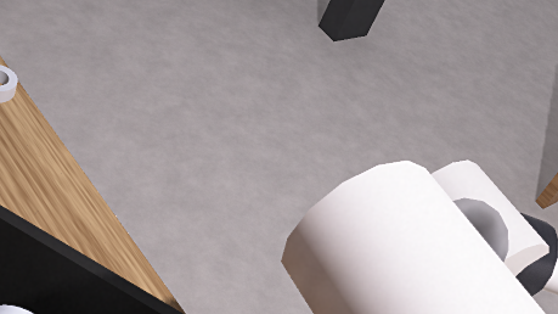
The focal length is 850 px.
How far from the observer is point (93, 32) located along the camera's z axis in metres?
2.56

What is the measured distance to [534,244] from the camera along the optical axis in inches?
29.13

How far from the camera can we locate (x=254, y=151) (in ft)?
7.97

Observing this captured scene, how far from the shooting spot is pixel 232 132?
8.060ft

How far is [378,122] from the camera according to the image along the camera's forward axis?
2.77 meters

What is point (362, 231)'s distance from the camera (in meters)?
0.42

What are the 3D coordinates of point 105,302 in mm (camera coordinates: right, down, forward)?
(-143, 119, 704)

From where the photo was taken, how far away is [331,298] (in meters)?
0.42

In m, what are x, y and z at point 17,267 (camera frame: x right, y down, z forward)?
(-0.221, 0.093, 0.721)

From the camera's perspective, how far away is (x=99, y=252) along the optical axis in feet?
3.05

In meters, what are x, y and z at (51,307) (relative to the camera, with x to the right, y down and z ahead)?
(-0.195, 0.129, 0.733)

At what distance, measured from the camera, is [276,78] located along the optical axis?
2.74m
